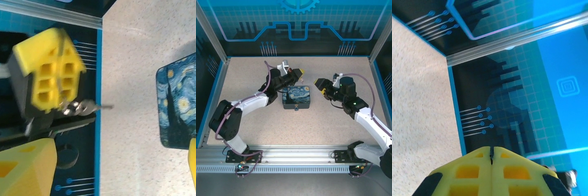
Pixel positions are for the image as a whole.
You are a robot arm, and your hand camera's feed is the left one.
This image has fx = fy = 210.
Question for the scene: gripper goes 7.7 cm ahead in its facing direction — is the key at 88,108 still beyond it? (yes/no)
Yes.
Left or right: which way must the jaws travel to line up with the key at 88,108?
Left.
